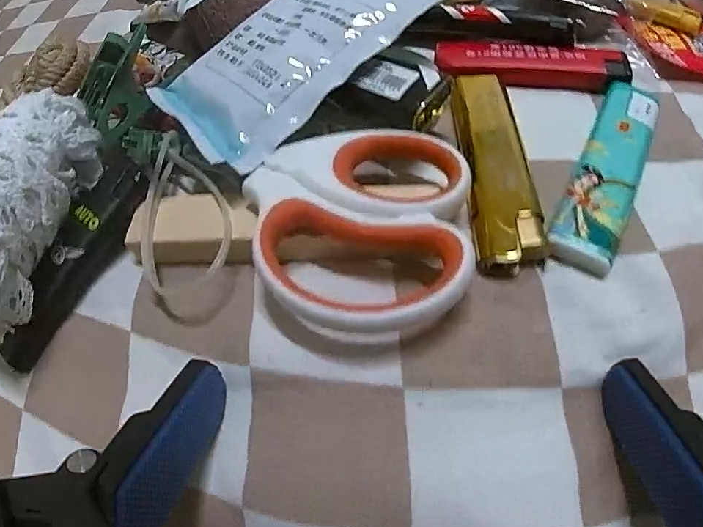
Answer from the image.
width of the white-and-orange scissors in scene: 51 mm
